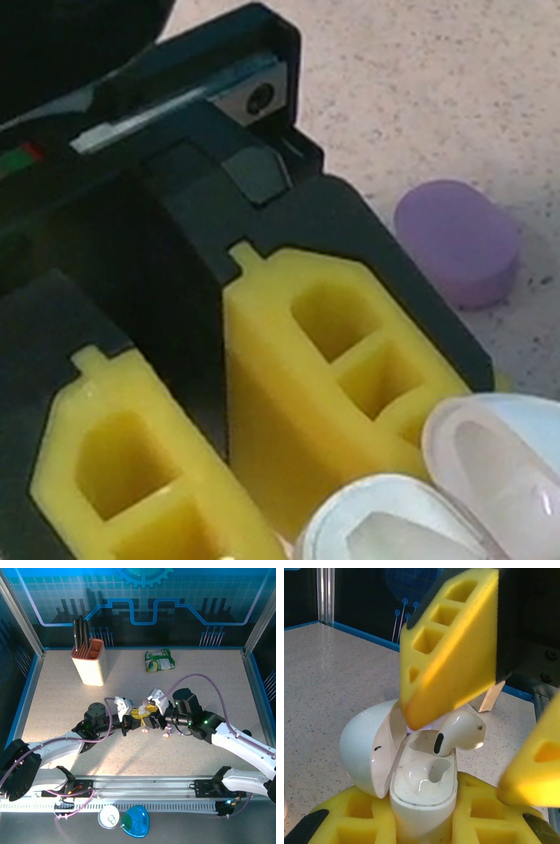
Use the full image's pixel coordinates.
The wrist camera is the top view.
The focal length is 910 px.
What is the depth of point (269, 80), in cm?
14.8
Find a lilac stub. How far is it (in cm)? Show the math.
Location: (455, 241)
Edges: (420, 186), (508, 294)
Span in the image = √((508 - 420)² + (294 - 186)²) = 139 px
Physical span ≈ 6.0 cm
Depth = focal length × physical span / span in the image = 910 × 6.0 / 139 = 39.3 cm
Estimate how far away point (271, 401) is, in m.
0.120
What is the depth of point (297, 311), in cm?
12.1
